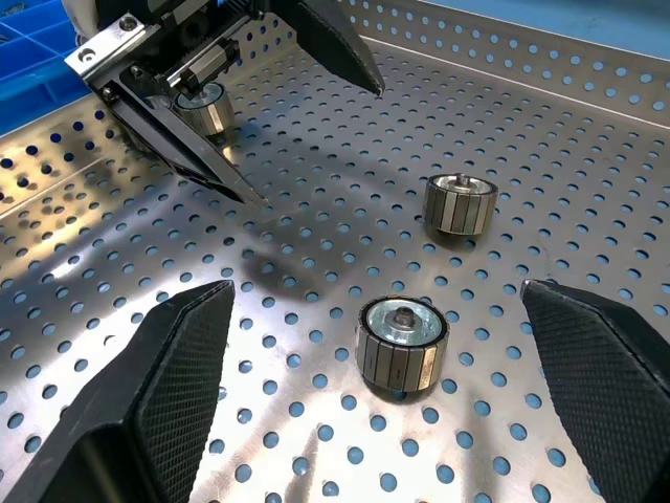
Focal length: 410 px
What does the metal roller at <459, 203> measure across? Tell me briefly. I'd estimate 3 centimeters.
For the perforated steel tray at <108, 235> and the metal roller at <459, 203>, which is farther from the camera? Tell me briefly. Looks like the perforated steel tray.
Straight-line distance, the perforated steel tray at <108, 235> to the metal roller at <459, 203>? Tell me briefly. It's about 19 centimeters.
